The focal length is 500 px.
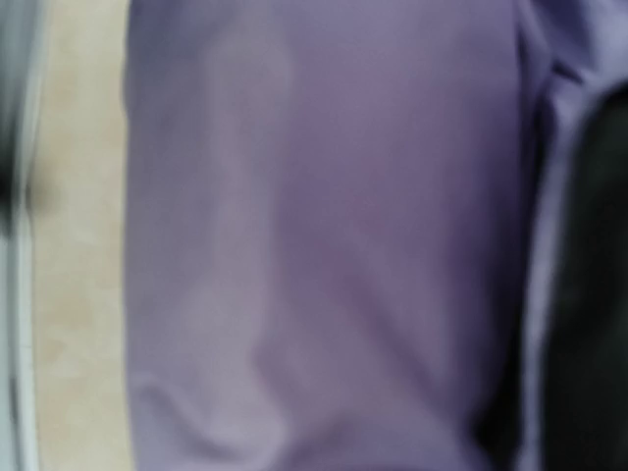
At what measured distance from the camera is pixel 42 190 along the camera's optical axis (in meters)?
0.170

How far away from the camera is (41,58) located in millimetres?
179

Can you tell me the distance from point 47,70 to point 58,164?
0.139 feet

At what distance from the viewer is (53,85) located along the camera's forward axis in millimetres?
174

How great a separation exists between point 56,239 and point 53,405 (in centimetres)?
5.8

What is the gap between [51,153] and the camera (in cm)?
17.0

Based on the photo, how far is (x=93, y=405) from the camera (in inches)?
5.72

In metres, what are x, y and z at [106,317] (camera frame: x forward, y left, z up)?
(0.144, 0.061, -0.025)

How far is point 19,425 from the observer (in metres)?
0.168

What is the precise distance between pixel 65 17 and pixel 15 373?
0.139 m

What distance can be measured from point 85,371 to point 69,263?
3.6 centimetres

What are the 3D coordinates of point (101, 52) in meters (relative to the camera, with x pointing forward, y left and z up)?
(0.160, 0.072, 0.063)

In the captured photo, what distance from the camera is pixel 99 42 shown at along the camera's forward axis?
0.528 ft

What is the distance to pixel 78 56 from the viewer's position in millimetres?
167

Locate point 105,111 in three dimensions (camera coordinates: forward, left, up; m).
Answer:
(0.153, 0.066, 0.040)

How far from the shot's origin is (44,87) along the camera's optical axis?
0.581 feet

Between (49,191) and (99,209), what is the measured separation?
0.111 ft
